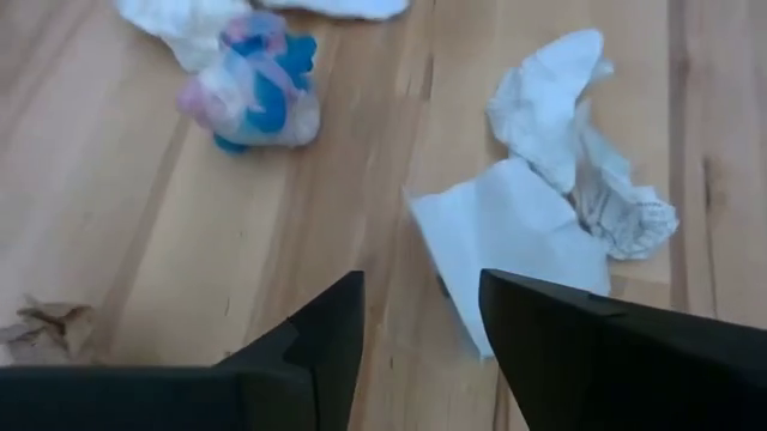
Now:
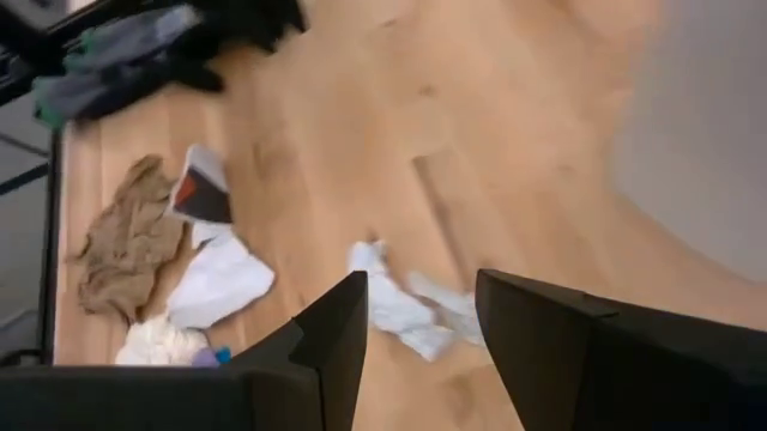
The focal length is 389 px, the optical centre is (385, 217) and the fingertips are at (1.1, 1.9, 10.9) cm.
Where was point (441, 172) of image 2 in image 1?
[702, 22]
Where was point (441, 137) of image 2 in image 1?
out of view
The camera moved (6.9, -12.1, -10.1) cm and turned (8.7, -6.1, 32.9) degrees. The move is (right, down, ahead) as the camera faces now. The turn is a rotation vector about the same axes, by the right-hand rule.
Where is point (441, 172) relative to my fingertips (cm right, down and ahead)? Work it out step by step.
Same point in image 1: (702, 22)
Lens distortion: small
With the camera's turn undone = (702, 22) rotated by (-8.7, 6.1, -32.9) degrees = (596, -68)
Disparity in y = -68 - 172 = -240 px
Pixels from centre = -68 - 217 = -285 px
Depth = (focal length * move down - pixels from centre * move ahead) / disparity = (389 * (-12.1) - (-285) * (-10.1)) / (-240) = (-4706.9 - 2878.5) / (-240) = -7585.4 / (-240) = 31.6 cm
Right of the camera = (x - centre x) * depth / focal length = (441 - 385) * 31.6 / 389 = 4.5 cm
Down from the camera = (y - centre y) * depth / focal length = (172 - 217) * 31.6 / 389 = -3.7 cm
Offset = (right, down, depth) - fingertips = (4.5, -3.7, 31.6) - (1.1, 1.9, 10.9) = (3.4, -5.6, 20.7) cm
Is that point where the fingertips would close? no
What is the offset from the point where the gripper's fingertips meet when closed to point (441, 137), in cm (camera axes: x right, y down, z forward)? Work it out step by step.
Same point in image 1: out of view, so can't triangulate
Estimated depth ≈ 32.4 cm
Right of the camera = (x - centre x) * depth / focal length = (441 - 385) * 32.4 / 389 = 4.7 cm
Down from the camera = (y - centre y) * depth / focal length = (137 - 217) * 32.4 / 389 = -6.7 cm
Offset = (right, down, depth) - fingertips = (4.7, -6.7, 32.4) - (1.1, 1.9, 10.9) = (3.6, -8.6, 21.5) cm
Is that point where the fingertips would close? no
